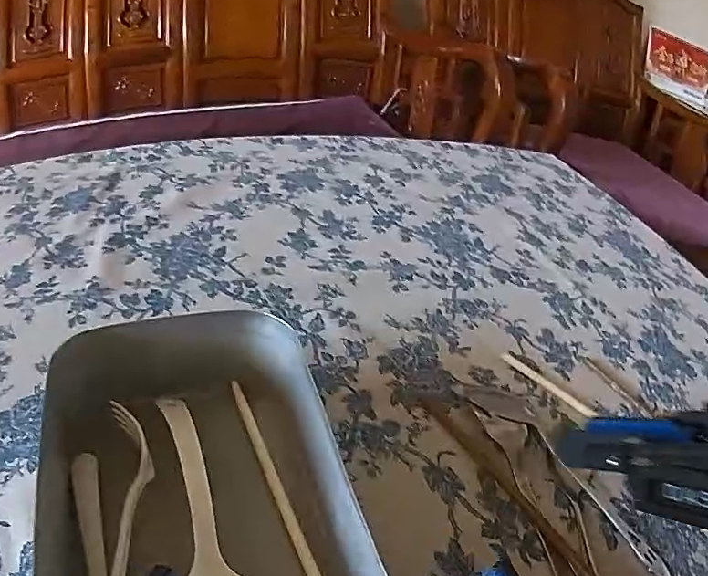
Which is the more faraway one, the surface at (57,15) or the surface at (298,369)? The surface at (57,15)
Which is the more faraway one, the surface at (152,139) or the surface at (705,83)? The surface at (705,83)
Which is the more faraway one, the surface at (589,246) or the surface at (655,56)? The surface at (655,56)
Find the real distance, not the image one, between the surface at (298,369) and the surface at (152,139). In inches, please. 35.1 inches
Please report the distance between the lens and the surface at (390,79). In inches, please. 50.2 inches
